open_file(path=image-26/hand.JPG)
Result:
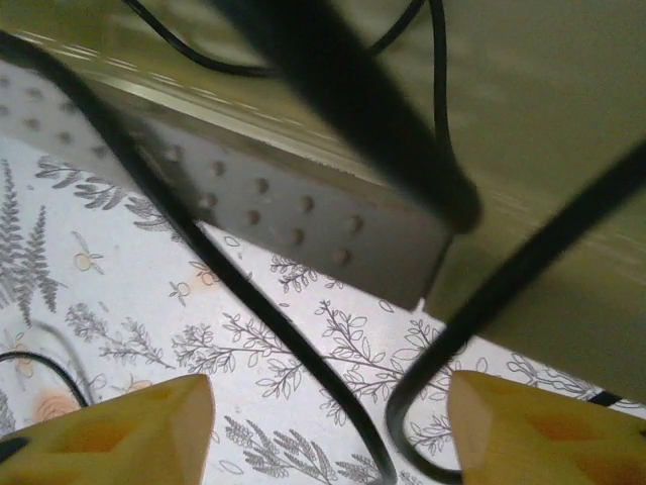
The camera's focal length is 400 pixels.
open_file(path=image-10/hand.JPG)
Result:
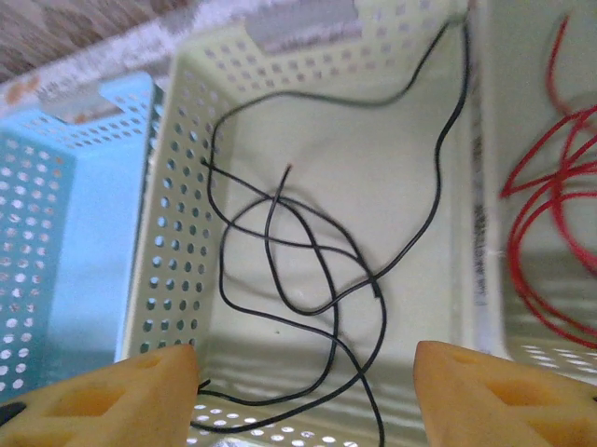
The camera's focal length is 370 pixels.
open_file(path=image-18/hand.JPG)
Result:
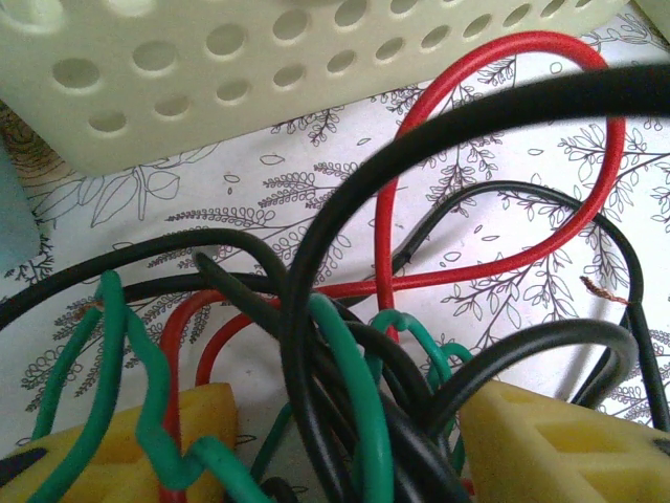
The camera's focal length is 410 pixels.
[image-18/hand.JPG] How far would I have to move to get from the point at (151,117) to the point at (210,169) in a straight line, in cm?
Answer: 2.5 cm
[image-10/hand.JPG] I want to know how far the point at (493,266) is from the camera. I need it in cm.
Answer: 16.4 cm
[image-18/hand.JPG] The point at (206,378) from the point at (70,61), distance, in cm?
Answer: 7.2 cm
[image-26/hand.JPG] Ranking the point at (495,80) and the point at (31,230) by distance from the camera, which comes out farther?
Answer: the point at (31,230)
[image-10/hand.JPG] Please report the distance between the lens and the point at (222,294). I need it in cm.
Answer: 30.6 cm
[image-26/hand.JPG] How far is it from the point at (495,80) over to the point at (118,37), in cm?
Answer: 13.0 cm
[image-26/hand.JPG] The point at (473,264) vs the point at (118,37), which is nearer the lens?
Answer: the point at (473,264)
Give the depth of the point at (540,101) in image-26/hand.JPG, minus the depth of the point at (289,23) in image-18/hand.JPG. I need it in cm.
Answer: 2.1 cm
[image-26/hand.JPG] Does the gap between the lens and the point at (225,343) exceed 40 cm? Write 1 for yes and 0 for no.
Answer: 0
